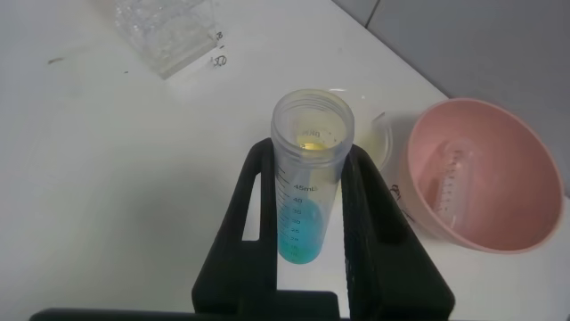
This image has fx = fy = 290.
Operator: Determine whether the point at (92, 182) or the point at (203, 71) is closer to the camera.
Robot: the point at (92, 182)
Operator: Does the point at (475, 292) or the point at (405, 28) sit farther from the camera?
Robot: the point at (405, 28)
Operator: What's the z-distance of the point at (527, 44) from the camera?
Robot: 0.279 m
